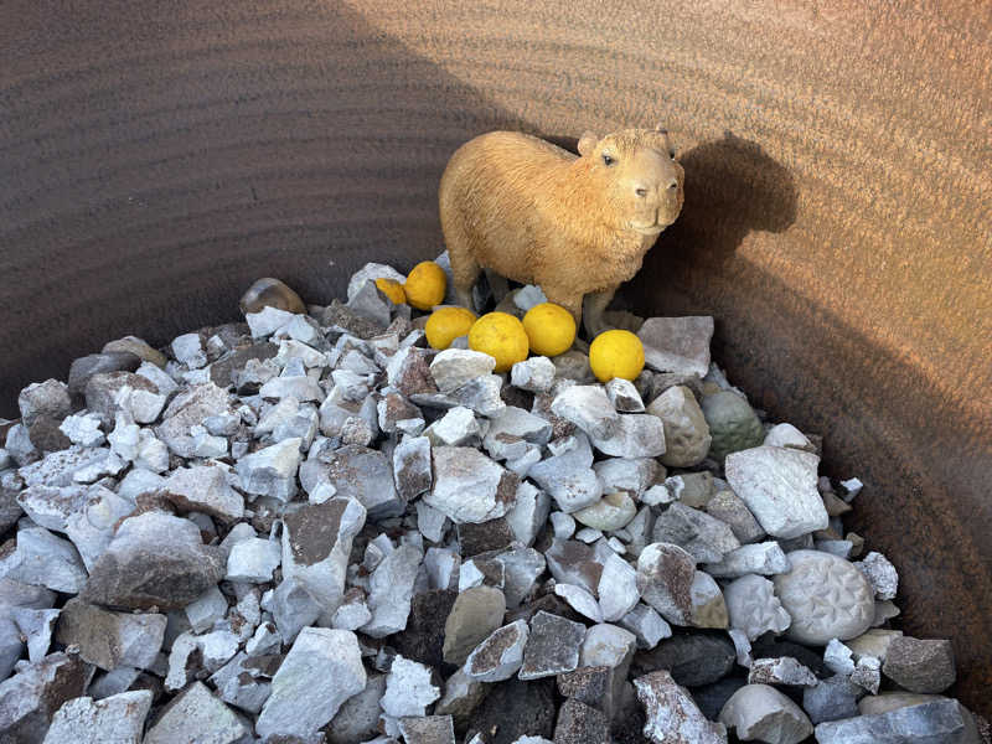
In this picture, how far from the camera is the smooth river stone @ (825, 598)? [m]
0.910

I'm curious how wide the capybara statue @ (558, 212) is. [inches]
9.9

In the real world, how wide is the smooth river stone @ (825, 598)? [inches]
3.7

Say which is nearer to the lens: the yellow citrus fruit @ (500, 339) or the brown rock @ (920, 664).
brown rock

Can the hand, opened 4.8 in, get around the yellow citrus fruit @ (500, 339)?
Yes.

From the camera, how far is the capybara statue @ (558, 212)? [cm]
103.6

